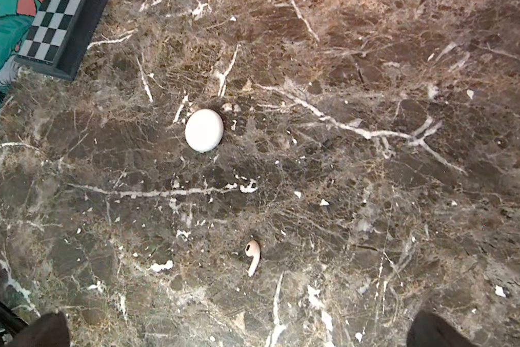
### In the real world, how wide is the round white puck? Answer in a sentence.
The width across the round white puck works out to 4.8 cm.

### Which of the round white puck and the loose earbud is the camera farther from? Answer in a sentence.
Given the round white puck and the loose earbud, the farther one from the lens is the round white puck.

